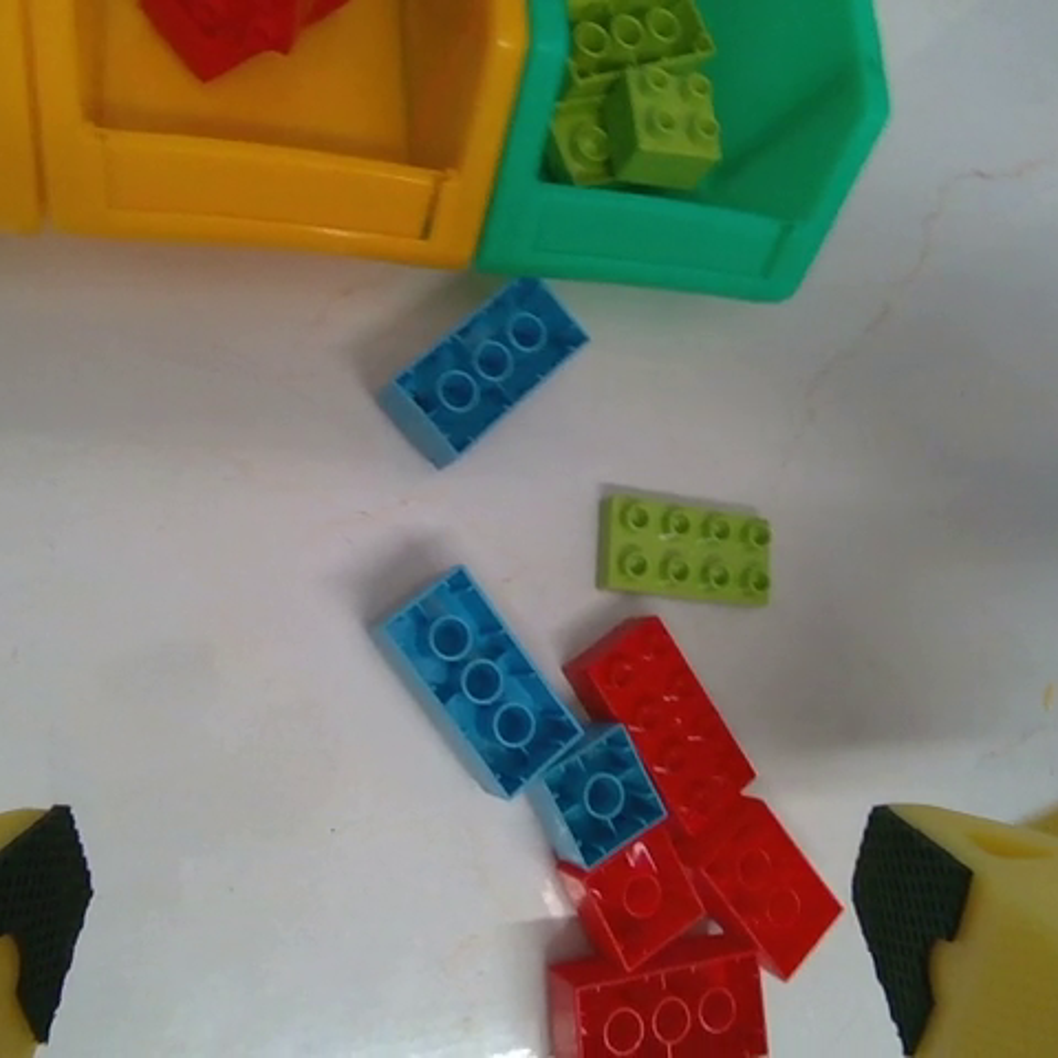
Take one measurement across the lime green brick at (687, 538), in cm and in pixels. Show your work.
True size ≈ 3.1 cm
Edge pixels: (680, 598), (691, 506)
Size in the image = √((691 − 680)² + (598 − 506)²) = 93 px
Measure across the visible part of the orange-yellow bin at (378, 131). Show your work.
True size ≈ 11.7 cm
Edge pixels: (42, 133), (503, 133)
Size in the image = 503 − 42 = 461 px
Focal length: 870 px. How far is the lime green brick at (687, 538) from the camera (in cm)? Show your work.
Depth = focal length × true size / size in the image = 870 × 3.1 / 93 = 29.0 cm
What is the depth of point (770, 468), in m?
0.324
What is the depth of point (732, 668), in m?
0.305
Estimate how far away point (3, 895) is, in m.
0.080
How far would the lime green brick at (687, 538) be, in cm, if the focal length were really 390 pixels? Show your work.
Depth = focal length × true size / size in the image = 390 × 3.1 / 93 = 13.0 cm
